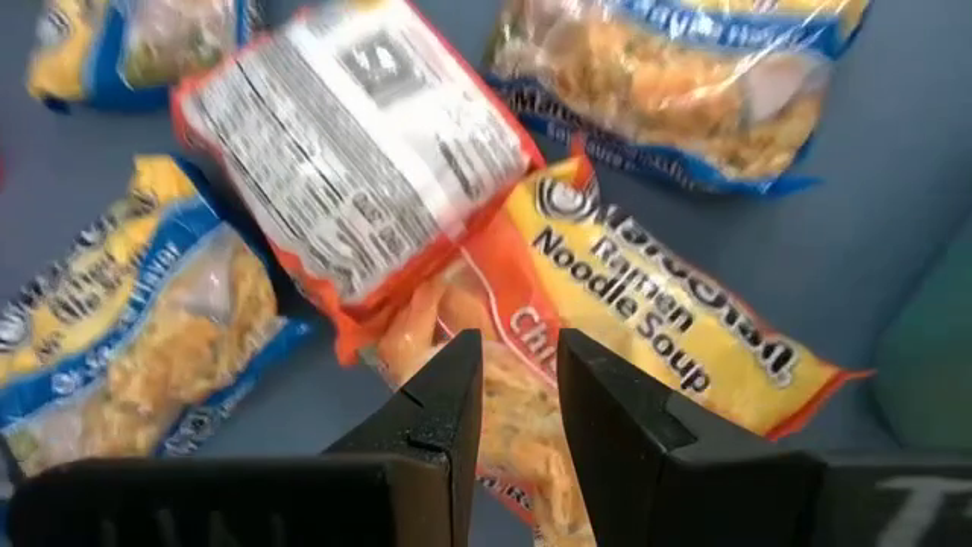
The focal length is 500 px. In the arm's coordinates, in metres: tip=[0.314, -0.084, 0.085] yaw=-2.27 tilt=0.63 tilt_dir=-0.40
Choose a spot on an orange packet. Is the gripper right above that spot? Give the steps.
Orange packet: pixel (638, 328)
Spot straight below the gripper: (550, 366)
Offset right in the image: about 0.029 m
Offset up in the image: about 0.011 m
Image right, in the arm's axes = (cos(yaw), sin(yaw)) = (cos(-2.27), sin(-2.27)) = (-0.644, -0.765)
Image up, in the arm's axes = (-sin(yaw), cos(yaw)) = (0.765, -0.644)
Move = offset right * image right + offset up * image up = 0.029 * (-0.644, -0.765) + 0.011 * (0.765, -0.644) = (-0.010, -0.029) m
New position = tip + move = (0.314, -0.084) + (-0.010, -0.029) = (0.304, -0.113) m
Distance to move = sqrt((-0.010)^2 + (-0.029)^2) = 0.031 m
Lined up (within 0.02 m)? 0.031 >= 0.02, so no
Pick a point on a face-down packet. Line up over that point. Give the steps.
Face-down packet: pixel (365, 167)
Spot straight below the gripper: (550, 366)
Offset right in the image: about -0.065 m
Offset up in the image: about 0.073 m
Image right, in the arm's axes = (cos(yaw), sin(yaw)) = (cos(-2.27), sin(-2.27)) = (-0.644, -0.765)
Image up, in the arm's axes = (-sin(yaw), cos(yaw)) = (0.765, -0.644)
Move = offset right * image right + offset up * image up = -0.065 * (-0.644, -0.765) + 0.073 * (0.765, -0.644) = (0.098, 0.003) m
New position = tip + move = (0.314, -0.084) + (0.098, 0.003) = (0.412, -0.081) m
Distance to move = sqrt(0.098^2 + 0.003^2) = 0.098 m
Lined up to begin with (within 0.02 m)? 0.098 >= 0.02, so no
